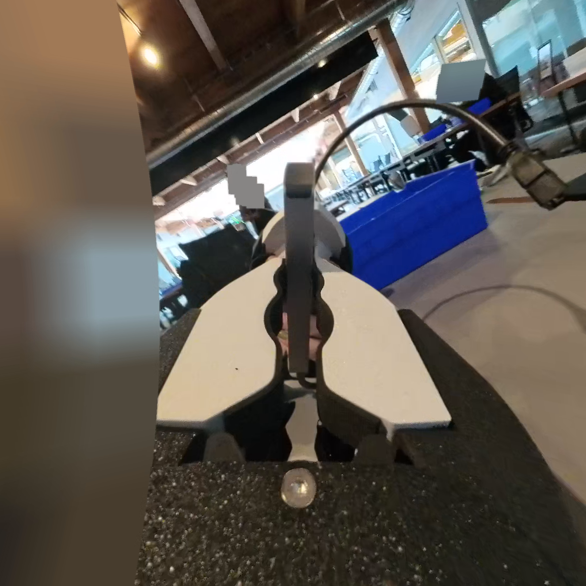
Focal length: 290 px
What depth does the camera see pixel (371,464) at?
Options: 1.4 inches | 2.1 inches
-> 2.1 inches
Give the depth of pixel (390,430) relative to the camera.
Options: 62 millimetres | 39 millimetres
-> 62 millimetres
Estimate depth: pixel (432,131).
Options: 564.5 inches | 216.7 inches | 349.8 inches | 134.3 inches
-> 134.3 inches
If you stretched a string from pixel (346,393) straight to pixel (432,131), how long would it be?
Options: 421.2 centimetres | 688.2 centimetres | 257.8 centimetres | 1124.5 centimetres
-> 421.2 centimetres
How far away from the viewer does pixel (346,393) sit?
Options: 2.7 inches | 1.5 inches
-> 2.7 inches
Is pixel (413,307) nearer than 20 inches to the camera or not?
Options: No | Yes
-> Yes
